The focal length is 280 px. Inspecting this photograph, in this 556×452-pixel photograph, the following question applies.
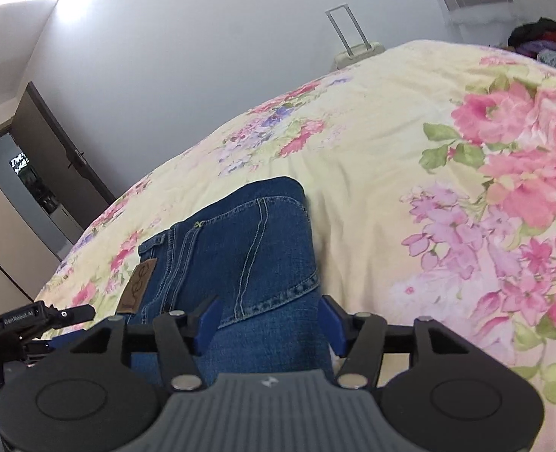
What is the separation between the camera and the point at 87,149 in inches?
87.33

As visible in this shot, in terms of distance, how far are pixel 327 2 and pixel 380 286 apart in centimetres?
205.8

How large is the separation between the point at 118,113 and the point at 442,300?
2.60m

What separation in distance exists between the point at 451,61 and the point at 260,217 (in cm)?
53.0

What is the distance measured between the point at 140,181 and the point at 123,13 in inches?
64.61

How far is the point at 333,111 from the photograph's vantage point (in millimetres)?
508

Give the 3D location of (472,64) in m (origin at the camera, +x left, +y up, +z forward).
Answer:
(-0.360, 0.301, 0.364)

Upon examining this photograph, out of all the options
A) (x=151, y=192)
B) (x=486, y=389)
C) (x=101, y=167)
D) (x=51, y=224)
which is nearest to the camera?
(x=486, y=389)

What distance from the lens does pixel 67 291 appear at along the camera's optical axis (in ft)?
1.97

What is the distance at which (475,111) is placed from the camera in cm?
27.9

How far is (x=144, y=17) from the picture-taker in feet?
5.08

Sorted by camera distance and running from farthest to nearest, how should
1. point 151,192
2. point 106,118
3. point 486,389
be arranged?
1. point 106,118
2. point 151,192
3. point 486,389

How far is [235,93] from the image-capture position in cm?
193.0

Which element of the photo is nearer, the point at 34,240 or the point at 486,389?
the point at 486,389

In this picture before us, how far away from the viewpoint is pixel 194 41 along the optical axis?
5.545 ft

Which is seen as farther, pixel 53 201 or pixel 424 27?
pixel 53 201

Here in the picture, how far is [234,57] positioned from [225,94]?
0.991 ft

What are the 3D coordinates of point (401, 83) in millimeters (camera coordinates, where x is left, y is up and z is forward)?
(-241, 277, 460)

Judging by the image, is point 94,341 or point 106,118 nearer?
point 94,341

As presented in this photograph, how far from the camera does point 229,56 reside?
5.786 ft

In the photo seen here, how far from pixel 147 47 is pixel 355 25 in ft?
5.05

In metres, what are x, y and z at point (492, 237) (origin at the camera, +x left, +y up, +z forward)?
(-0.150, -0.007, 0.156)

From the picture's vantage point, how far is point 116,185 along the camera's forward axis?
2445mm
